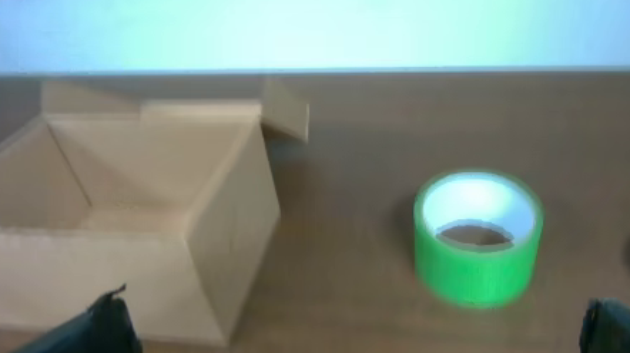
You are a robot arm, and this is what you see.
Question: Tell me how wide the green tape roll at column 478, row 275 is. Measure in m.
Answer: About 0.081 m, judging by the image.

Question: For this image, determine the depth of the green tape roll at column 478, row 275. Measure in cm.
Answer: It's roughly 30.4 cm from the lens.

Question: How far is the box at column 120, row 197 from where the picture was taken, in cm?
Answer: 43.3 cm or so.

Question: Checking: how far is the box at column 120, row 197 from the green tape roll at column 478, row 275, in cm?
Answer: My estimate is 33.2 cm.

